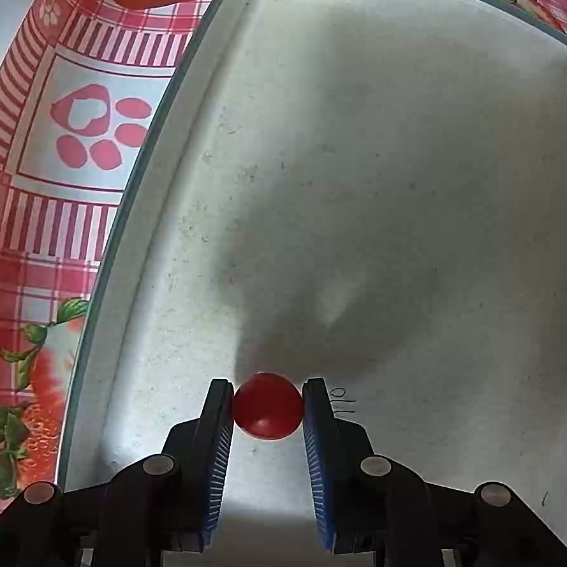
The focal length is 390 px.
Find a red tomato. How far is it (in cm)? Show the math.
Location: (268, 407)
Opposite edges: (268, 373), (268, 441)
Span in pixels = 441 − 373 = 68 px
True span ≈ 2.1 cm
Depth = focal length × true span ÷ span in pixels = 390 × 2.1 ÷ 68 = 12.0 cm
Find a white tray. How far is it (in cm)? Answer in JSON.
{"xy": [391, 141], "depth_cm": 15.7}
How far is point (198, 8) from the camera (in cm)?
17.4
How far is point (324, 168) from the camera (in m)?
0.15
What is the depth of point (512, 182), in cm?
15.6
